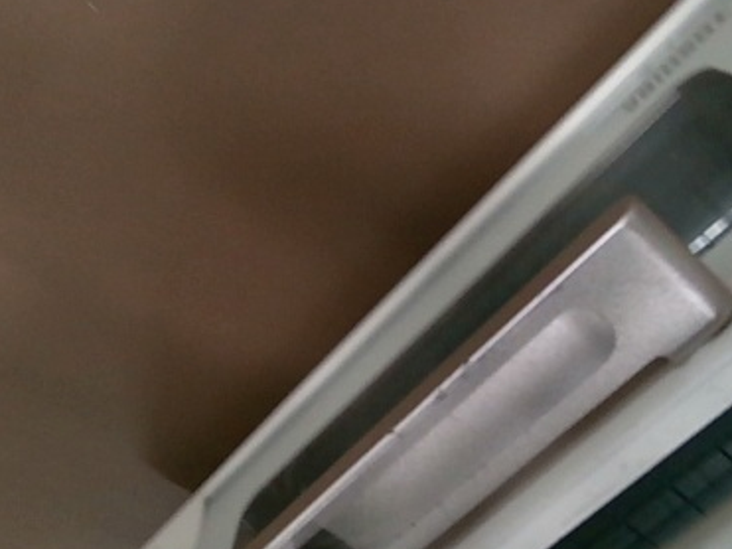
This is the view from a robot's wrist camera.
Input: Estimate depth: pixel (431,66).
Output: 0.293 m
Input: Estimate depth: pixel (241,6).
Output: 0.275 m
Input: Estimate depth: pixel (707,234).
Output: 0.190 m
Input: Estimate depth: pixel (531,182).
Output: 0.278 m
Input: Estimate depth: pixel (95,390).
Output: 0.344 m
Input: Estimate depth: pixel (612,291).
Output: 0.140 m
